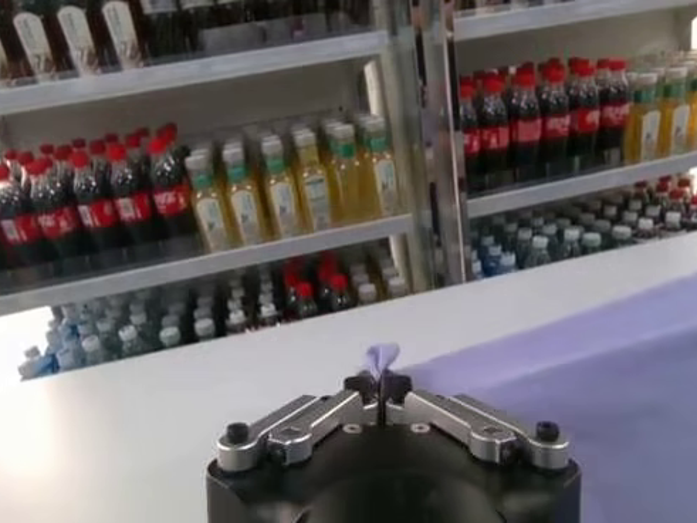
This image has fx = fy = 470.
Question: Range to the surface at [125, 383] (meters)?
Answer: 0.399

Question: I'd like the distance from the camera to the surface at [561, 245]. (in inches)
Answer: 43.6

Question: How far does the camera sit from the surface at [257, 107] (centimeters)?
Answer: 121.0

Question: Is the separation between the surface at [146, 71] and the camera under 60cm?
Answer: no

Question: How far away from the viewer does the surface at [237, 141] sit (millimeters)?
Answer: 1009

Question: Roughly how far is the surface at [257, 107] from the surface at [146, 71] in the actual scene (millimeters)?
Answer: 395

